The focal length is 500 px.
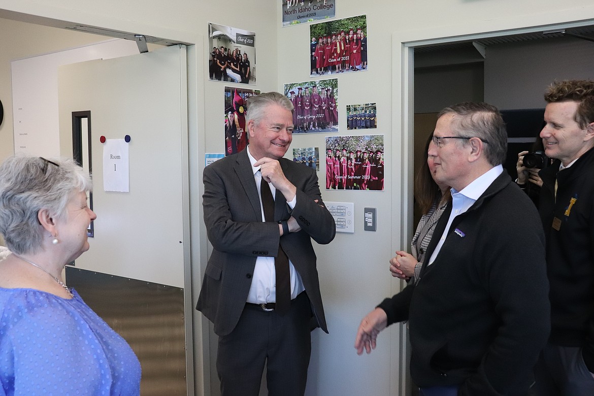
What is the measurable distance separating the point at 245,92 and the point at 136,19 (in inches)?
30.0

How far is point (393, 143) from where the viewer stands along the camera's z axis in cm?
276

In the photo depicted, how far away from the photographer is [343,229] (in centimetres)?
297

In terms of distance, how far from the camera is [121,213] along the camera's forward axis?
9.46 ft

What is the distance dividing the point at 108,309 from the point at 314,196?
1.54 m

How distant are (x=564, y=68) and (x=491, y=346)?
4.28 meters

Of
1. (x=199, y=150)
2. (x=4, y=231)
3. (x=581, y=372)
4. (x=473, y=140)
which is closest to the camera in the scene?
(x=4, y=231)

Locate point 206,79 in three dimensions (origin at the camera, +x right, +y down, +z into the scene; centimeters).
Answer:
(-49, -64, 271)

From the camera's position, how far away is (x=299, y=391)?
2.31 meters

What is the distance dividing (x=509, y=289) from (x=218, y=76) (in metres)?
1.98

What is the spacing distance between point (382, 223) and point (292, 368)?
980 mm

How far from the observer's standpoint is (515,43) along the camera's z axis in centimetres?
500

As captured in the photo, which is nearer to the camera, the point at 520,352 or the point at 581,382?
the point at 520,352

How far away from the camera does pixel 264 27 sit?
3055 mm

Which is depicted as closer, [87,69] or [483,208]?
[483,208]

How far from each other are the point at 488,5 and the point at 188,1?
4.96 ft

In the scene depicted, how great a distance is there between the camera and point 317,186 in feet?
7.88

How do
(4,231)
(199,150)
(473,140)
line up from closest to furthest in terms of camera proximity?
(4,231) < (473,140) < (199,150)

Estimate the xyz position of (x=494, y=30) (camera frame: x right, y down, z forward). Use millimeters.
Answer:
(958, -815, 2438)

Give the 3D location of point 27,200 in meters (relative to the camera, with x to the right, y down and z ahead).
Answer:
(-0.66, 0.01, 1.23)

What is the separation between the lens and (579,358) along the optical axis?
1.87 meters

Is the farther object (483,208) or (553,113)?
(553,113)

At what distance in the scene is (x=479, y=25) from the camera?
2.46 meters
